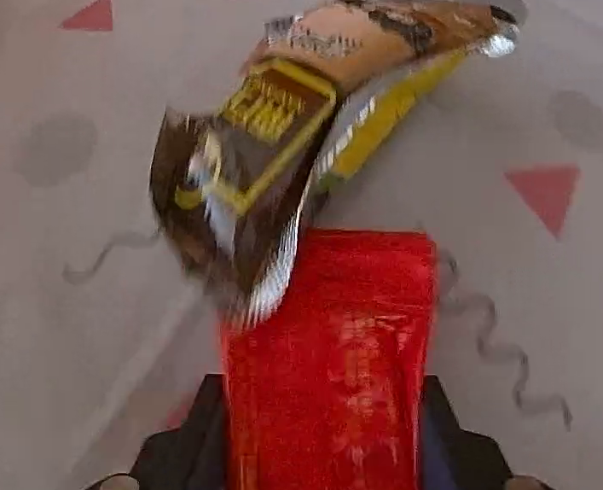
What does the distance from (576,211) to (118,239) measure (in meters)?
0.14

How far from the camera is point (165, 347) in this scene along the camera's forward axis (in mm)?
130

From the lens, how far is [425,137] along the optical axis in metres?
0.16

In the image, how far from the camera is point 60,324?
13.3 centimetres

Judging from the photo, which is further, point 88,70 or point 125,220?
point 88,70

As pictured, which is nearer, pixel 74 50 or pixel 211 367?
pixel 211 367

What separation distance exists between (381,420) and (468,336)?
0.127 feet

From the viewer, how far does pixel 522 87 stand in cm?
16.9

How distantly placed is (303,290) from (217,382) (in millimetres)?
29

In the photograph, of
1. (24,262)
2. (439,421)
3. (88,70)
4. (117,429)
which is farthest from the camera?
(88,70)

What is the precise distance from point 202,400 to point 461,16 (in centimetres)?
13.1

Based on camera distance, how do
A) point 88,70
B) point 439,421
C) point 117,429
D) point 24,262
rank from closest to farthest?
point 439,421, point 117,429, point 24,262, point 88,70

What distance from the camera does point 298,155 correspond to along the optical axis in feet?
0.40

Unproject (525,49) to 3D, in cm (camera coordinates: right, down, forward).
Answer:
(8.6, -7.6, 17.8)

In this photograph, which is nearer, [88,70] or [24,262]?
[24,262]

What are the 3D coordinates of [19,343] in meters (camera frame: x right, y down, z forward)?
(-0.079, 0.027, 0.130)

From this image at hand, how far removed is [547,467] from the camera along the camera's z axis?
4.50 inches

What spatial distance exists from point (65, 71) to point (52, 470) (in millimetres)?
139

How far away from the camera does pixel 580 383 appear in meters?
0.12

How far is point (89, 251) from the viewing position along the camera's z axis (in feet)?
0.47

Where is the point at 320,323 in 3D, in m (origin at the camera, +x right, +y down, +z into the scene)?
(0.004, 0.018, 0.117)

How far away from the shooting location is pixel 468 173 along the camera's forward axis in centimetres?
15.3

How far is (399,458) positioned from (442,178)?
85 millimetres
